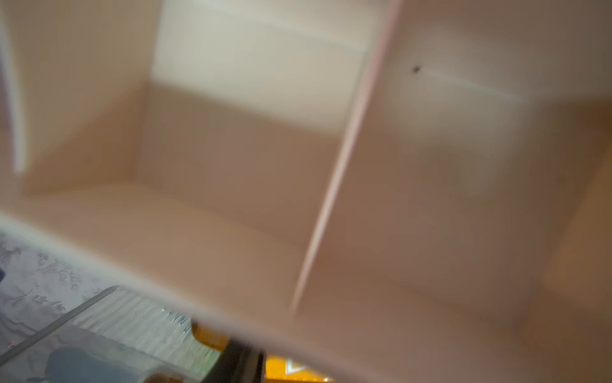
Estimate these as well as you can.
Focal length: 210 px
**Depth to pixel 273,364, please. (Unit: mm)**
approx. 230 millimeters

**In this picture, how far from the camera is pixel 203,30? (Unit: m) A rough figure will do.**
approx. 0.09 meters

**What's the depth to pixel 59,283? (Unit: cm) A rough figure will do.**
approx. 37 centimeters

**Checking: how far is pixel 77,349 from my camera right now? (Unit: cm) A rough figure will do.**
approx. 38 centimeters

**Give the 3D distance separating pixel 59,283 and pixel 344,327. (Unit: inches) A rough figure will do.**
approx. 21 inches

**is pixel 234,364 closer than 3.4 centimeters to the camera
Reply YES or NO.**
NO

